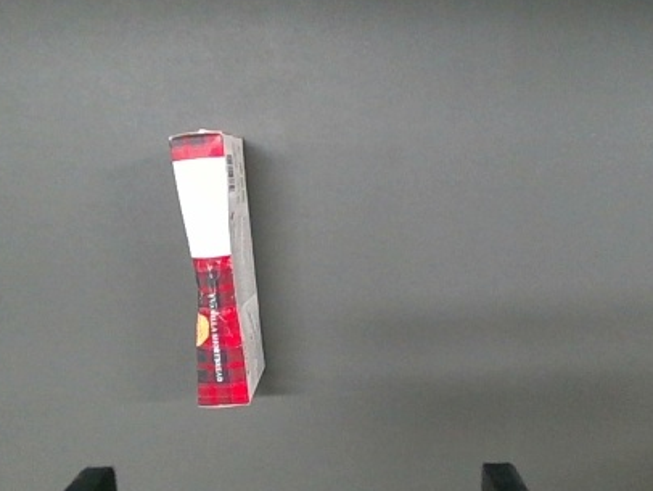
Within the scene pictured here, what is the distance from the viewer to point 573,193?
51.9cm

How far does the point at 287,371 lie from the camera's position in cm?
55.1

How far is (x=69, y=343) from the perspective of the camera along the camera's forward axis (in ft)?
1.806

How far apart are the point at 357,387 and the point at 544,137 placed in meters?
0.266

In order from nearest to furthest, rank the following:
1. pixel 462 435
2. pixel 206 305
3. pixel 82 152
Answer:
pixel 206 305 → pixel 82 152 → pixel 462 435

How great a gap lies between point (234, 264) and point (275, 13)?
204 millimetres

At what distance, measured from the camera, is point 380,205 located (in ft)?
1.722

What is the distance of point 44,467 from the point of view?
57.4 cm

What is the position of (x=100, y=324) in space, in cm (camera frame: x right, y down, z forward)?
(-19.8, 6.9, 54.8)

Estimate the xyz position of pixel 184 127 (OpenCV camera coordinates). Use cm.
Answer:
(-12.0, -9.9, 53.3)

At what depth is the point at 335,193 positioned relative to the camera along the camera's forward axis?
0.523 metres

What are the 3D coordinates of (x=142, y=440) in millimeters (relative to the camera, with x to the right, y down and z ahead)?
(-168, 177, 563)

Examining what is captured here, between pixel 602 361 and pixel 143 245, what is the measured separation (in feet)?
1.355

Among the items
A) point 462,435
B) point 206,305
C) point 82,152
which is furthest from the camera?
point 462,435

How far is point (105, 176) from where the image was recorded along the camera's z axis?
52.6 cm

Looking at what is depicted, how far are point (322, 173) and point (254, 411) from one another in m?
0.225

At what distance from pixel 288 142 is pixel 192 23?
0.395ft

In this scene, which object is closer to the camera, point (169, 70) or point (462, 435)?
point (169, 70)

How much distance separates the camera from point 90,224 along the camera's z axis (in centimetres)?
53.3

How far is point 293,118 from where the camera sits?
515 millimetres

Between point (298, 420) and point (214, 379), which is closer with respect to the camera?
point (214, 379)

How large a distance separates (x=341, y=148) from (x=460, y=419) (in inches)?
10.37

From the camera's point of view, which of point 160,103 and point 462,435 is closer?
point 160,103
